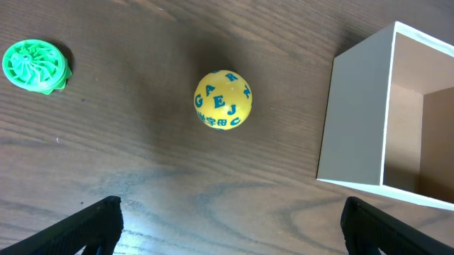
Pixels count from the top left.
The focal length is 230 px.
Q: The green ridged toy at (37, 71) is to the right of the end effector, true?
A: No.
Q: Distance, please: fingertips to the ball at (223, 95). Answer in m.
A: ~0.151m.
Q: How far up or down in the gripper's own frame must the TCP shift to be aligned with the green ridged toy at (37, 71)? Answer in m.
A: Up by 0.024m.
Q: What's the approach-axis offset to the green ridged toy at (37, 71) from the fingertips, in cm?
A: ~15.5cm.
